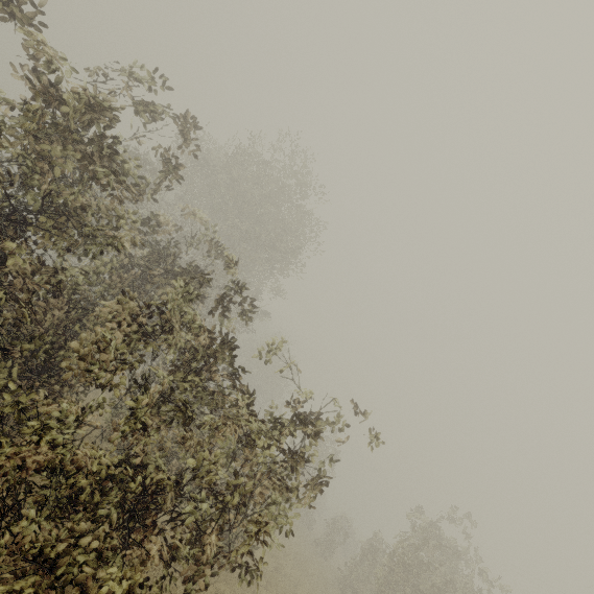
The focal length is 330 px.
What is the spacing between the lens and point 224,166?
19.5 m

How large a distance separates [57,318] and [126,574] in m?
6.27

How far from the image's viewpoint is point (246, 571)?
207 inches

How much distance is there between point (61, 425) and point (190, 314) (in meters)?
2.06

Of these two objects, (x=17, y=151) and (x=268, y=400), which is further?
(x=268, y=400)

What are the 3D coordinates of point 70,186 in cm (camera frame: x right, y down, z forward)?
(-387, -189, 591)

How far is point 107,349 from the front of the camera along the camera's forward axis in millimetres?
4557

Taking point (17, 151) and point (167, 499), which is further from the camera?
point (17, 151)

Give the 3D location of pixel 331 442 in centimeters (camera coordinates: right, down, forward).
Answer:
(288, 1203, 2741)

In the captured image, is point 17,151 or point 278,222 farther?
point 278,222

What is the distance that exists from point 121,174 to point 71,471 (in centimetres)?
526

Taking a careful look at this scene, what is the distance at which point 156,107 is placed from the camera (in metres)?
6.28

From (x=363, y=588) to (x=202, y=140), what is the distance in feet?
91.5

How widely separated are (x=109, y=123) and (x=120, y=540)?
5993mm

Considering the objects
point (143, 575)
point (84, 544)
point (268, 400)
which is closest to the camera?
point (143, 575)

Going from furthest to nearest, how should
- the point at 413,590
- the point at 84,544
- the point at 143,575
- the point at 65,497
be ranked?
the point at 413,590, the point at 65,497, the point at 84,544, the point at 143,575

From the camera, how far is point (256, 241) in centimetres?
1830

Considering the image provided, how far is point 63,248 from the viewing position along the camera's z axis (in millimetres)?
6082

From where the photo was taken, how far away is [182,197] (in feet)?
66.1

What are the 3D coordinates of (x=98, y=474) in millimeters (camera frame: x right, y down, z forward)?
(-2834, 2544, 4867)

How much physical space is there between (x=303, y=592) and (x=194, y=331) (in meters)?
15.1

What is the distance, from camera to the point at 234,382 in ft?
19.7
